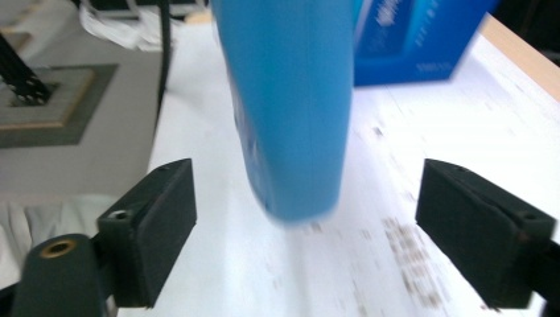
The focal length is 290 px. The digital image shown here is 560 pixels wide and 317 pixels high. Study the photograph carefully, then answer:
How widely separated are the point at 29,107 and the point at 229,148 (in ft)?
4.971

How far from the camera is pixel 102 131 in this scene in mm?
1251

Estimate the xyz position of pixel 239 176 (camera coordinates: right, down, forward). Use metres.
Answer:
(-0.041, 0.019, 0.294)

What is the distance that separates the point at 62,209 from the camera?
394 mm

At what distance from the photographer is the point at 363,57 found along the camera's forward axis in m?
0.349

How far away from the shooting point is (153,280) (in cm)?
6.9

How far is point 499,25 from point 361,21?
38.0cm

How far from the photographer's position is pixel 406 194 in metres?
0.278

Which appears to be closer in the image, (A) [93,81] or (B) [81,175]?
(B) [81,175]

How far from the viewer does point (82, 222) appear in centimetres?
38.1

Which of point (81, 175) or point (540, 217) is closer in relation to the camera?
point (540, 217)

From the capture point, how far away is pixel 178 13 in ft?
5.804

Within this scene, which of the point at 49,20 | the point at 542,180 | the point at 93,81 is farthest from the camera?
the point at 49,20

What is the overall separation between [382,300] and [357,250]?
4.2cm

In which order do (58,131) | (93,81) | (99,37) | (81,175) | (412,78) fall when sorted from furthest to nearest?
(99,37), (93,81), (58,131), (81,175), (412,78)

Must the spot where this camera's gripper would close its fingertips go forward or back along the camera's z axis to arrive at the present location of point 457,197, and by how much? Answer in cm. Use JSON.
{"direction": "back", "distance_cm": 3.3}

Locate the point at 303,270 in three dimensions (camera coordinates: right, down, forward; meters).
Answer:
(0.019, 0.092, 0.234)

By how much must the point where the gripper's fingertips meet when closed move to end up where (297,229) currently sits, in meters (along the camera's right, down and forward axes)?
(0.007, 0.057, 0.145)

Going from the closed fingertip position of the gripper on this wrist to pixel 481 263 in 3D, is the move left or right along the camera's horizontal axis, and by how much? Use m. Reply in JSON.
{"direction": "right", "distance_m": 0.042}

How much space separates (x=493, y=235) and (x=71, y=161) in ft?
4.590

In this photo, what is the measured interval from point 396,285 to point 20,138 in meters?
1.593

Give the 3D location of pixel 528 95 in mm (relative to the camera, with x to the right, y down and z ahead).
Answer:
(325, -81, 371)

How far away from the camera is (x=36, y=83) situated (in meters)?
1.334

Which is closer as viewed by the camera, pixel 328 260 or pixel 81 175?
pixel 328 260

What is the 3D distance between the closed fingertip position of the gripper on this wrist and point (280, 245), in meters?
0.152

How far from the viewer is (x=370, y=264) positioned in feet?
0.774

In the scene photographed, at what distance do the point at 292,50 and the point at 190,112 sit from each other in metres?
0.302
